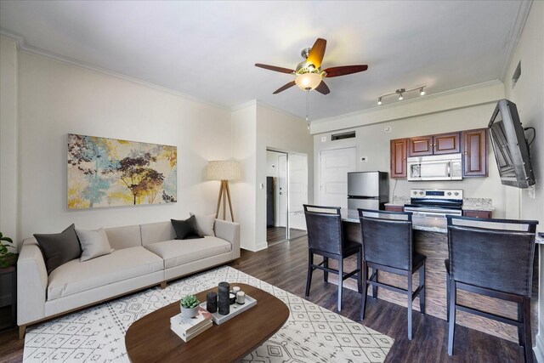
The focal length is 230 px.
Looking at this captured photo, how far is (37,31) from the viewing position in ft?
8.04

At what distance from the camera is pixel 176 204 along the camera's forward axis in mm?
4012

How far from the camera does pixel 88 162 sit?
3092 millimetres

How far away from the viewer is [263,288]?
114 inches

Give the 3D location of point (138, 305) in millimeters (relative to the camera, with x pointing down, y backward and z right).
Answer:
(1348, -2488, -1454)

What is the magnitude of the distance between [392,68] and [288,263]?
336 centimetres

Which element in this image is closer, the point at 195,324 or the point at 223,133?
the point at 195,324

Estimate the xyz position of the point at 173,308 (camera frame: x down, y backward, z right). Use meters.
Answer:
(0.99, -1.78, -0.76)

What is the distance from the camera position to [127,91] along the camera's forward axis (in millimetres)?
3473

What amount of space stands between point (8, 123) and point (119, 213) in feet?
5.05

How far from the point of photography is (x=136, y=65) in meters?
3.16

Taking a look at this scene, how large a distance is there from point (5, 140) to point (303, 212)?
135 inches

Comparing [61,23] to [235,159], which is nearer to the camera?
[61,23]

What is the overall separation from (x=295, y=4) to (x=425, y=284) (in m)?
3.02

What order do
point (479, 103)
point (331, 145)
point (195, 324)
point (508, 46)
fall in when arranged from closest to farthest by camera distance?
point (195, 324) → point (508, 46) → point (479, 103) → point (331, 145)

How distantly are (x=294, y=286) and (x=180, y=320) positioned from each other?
1774 millimetres

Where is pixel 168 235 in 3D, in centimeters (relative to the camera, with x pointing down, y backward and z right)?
(88, -369, -166)

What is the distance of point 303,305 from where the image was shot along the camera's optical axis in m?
2.52

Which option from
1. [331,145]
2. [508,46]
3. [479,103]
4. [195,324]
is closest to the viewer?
[195,324]

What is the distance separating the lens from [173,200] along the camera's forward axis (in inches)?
155

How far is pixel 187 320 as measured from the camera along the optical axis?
1.52 metres

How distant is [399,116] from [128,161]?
16.4 ft
